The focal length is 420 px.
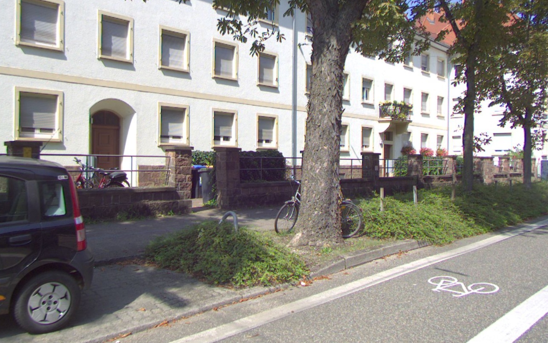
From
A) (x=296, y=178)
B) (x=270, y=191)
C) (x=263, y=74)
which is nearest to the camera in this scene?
(x=296, y=178)

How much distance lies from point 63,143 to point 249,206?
7053mm

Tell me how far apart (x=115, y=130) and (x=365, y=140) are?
16.7m

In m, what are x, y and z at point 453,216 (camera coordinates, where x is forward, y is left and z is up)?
(9.57, -3.82, -0.92)

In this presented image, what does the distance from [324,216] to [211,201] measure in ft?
18.0

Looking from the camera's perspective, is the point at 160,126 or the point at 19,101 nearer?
the point at 19,101

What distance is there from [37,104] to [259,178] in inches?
308

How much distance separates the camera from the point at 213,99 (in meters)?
18.3

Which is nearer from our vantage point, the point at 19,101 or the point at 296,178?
the point at 296,178

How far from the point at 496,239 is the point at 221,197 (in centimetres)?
633

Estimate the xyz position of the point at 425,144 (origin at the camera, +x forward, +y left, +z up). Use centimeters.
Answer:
(3329, -1135, 203)

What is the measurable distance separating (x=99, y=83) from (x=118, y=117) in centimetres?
171

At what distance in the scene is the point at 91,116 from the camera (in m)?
15.0

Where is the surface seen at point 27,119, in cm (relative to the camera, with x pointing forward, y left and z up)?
(1287, 810, 164)

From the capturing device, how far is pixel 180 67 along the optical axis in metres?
17.1

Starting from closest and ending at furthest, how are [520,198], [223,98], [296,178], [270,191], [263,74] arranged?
[296,178] → [270,191] → [520,198] → [223,98] → [263,74]

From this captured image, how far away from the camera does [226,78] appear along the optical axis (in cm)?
1871

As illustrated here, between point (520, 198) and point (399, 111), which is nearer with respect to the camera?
point (520, 198)

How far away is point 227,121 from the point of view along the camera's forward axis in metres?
19.1

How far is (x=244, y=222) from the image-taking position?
900 centimetres

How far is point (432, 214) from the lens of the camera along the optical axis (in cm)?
884

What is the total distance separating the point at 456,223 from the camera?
9106 mm

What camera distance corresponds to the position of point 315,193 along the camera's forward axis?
282 inches
